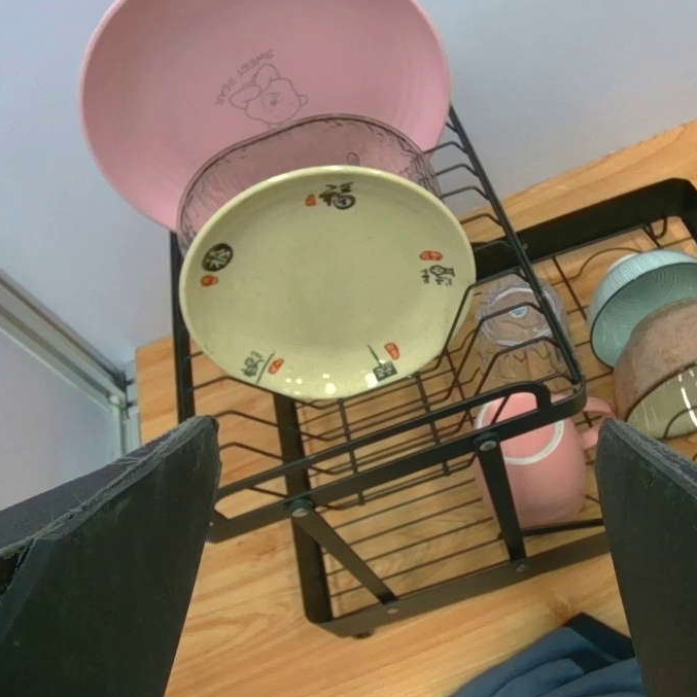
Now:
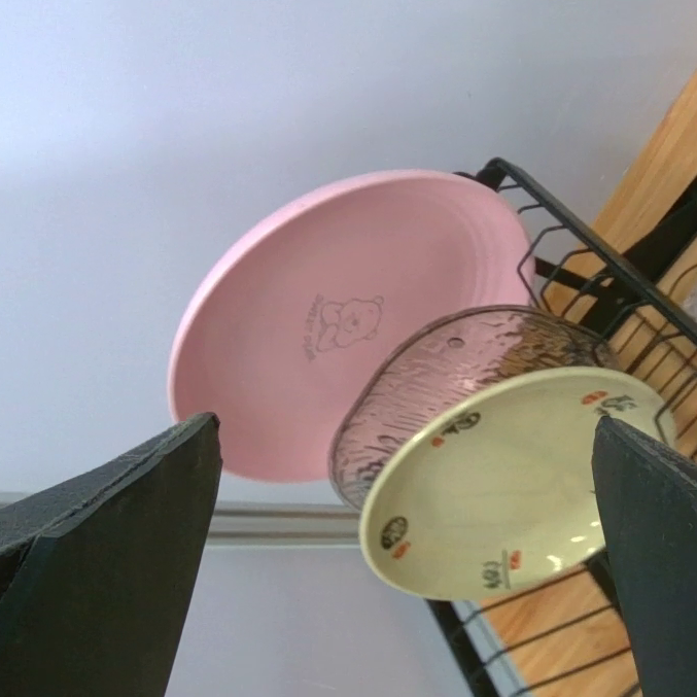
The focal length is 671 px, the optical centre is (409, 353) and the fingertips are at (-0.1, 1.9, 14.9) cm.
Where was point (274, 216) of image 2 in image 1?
out of view
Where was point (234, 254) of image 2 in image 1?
out of view
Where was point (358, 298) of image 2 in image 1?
[293, 83]
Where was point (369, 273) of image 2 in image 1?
[315, 66]
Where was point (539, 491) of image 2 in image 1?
[337, 317]
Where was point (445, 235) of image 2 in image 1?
[385, 81]
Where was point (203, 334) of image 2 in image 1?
out of view
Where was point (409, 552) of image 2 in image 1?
[215, 287]
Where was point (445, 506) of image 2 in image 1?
[266, 269]
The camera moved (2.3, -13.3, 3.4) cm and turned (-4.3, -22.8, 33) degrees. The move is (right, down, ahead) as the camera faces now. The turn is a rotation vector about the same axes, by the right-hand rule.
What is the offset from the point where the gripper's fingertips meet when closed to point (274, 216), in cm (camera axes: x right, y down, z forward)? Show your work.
In image 1: out of view, so can't triangulate
Depth by eye ~ 29.0 cm
Right of the camera = (x - centre x) * depth / focal length = (274 - 409) * 29.0 / 671 = -5.8 cm
Down from the camera = (y - centre y) * depth / focal length = (216 - 353) * 29.0 / 671 = -5.9 cm
From the fingertips = (right, down, depth) - fingertips = (-5.8, -5.9, 29.0) - (-0.1, 1.9, 14.9) = (-5.7, -7.8, 14.1) cm
Between the fingers? no
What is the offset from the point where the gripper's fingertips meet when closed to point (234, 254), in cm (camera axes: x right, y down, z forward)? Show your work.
In image 1: out of view, so can't triangulate
Depth by eye ~ 29.2 cm
Right of the camera = (x - centre x) * depth / focal length = (234 - 409) * 29.2 / 671 = -7.6 cm
Down from the camera = (y - centre y) * depth / focal length = (254 - 353) * 29.2 / 671 = -4.3 cm
From the fingertips = (right, down, depth) - fingertips = (-7.6, -4.3, 29.2) - (-0.1, 1.9, 14.9) = (-7.5, -6.2, 14.3) cm
Between the fingers? no
